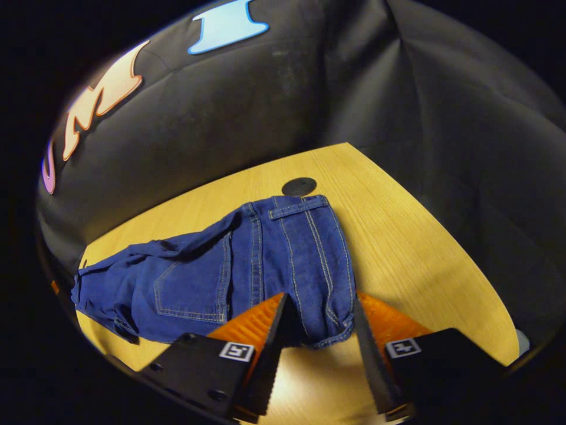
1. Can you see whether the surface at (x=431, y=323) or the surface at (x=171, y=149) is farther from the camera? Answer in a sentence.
Measured from the camera, the farther of the surface at (x=431, y=323) and the surface at (x=171, y=149) is the surface at (x=171, y=149).
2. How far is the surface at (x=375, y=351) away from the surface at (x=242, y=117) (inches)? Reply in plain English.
Straight-line distance, the surface at (x=375, y=351) to the surface at (x=242, y=117): 17.1 inches.
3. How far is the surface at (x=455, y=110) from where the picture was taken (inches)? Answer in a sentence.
From the viewpoint of this photo, the surface at (x=455, y=110) is 9.0 inches away.
